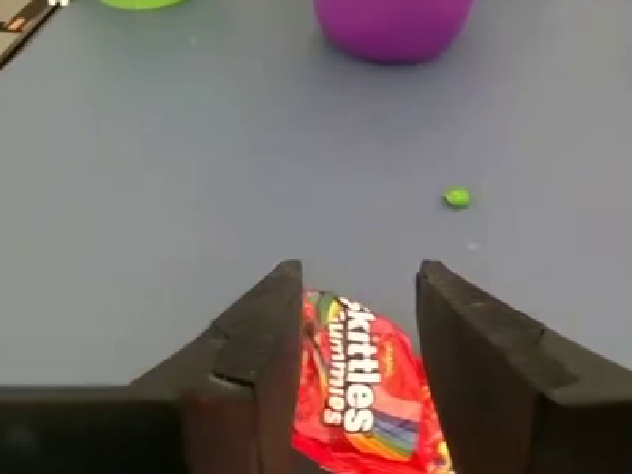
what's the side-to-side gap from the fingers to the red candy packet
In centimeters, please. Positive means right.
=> +0.9
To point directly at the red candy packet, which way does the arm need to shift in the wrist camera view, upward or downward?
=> down
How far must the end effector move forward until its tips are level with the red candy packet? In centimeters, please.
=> 5.5
